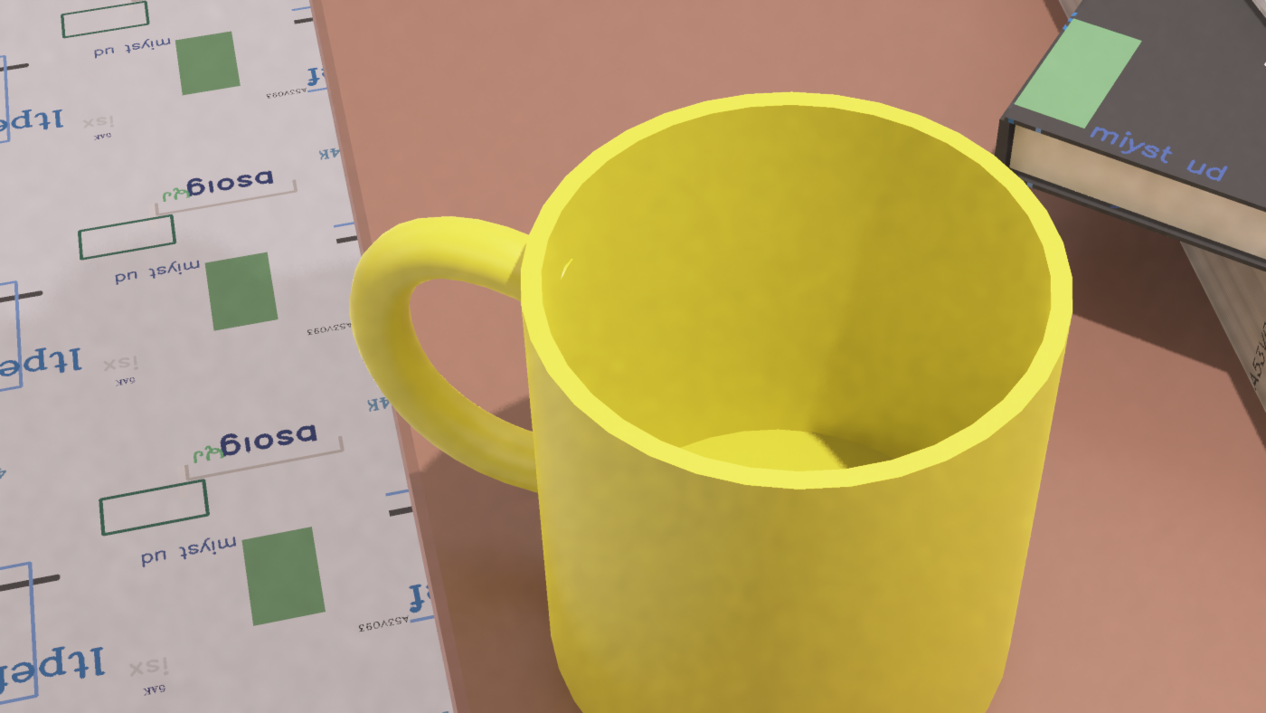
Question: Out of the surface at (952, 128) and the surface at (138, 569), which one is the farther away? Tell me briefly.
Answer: The surface at (138, 569), by depth.

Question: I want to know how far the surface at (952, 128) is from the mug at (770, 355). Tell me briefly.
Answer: Looks like 9.9 cm.

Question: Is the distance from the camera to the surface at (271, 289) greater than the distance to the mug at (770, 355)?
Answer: Yes.

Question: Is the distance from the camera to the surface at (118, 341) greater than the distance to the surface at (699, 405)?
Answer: Yes.

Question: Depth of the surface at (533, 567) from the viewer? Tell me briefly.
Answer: The depth is 38.0 cm.

